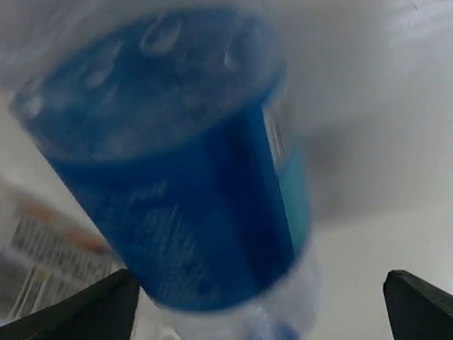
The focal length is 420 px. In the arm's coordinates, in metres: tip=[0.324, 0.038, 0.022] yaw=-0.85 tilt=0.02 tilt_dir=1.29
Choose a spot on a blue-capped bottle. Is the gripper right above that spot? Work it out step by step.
Blue-capped bottle: at (140, 66)
Going straight down, the gripper lands at: (261, 188)
Offset right in the image ≈ -0.026 m
Offset up in the image ≈ 0.078 m
Image right, in the arm's axes = (cos(yaw), sin(yaw)) = (cos(-0.85), sin(-0.85)) = (0.660, -0.751)
Image up, in the arm's axes = (-sin(yaw), cos(yaw)) = (0.751, 0.660)
Move = offset right × image right + offset up × image up = -0.026 × (0.660, -0.751) + 0.078 × (0.751, 0.660) = (0.041, 0.071) m
New position = tip + move = (0.324, 0.038) + (0.041, 0.071) = (0.365, 0.109) m
Length of the move = √(0.041² + 0.071²) = 0.082 m
Lined up (within 0.02 m)? 0.082 ≥ 0.02, so no
